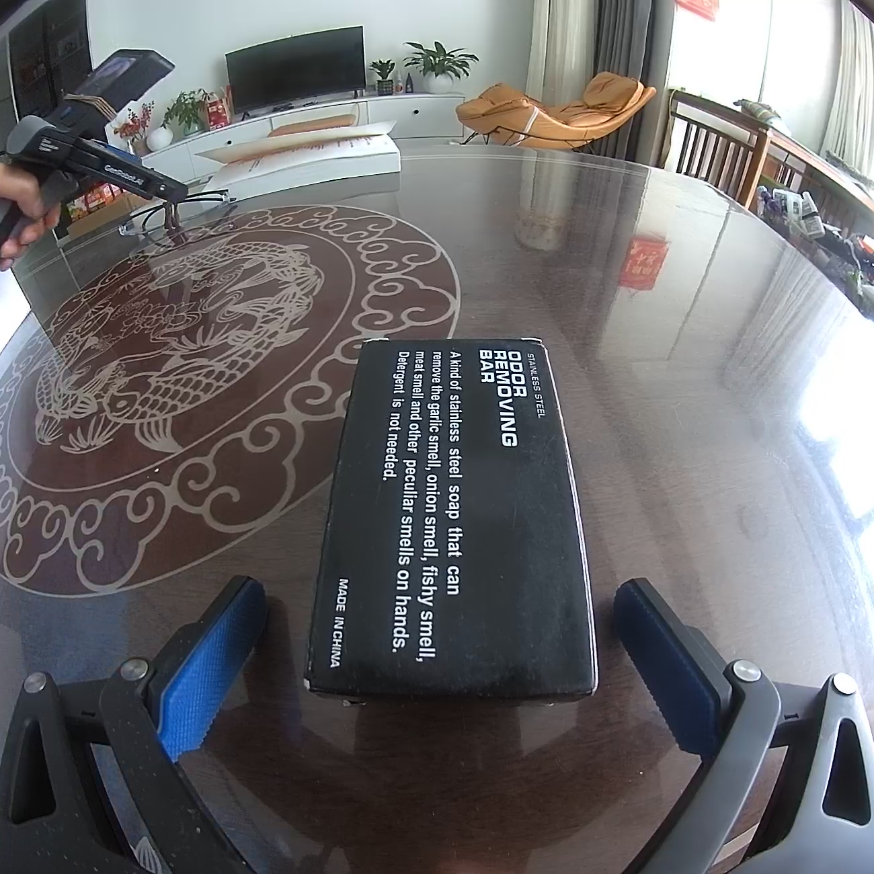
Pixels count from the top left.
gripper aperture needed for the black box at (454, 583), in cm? about 5.6 cm
